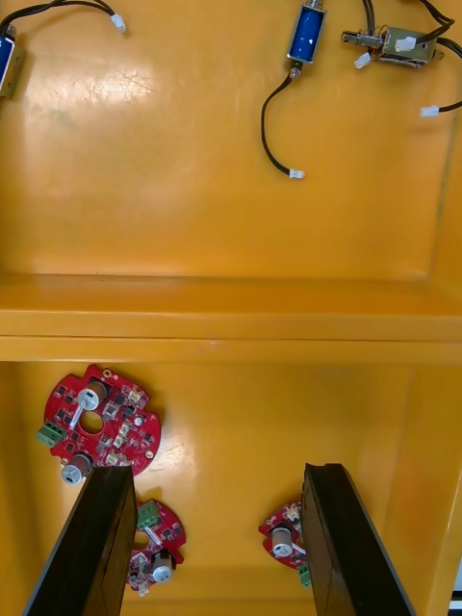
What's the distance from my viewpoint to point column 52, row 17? Approximately 21.8 cm.
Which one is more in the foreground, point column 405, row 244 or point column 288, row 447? Point column 405, row 244 is nearer.
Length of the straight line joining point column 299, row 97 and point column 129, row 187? Around 12.1 cm.
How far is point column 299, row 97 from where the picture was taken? Approximately 23.4 cm.
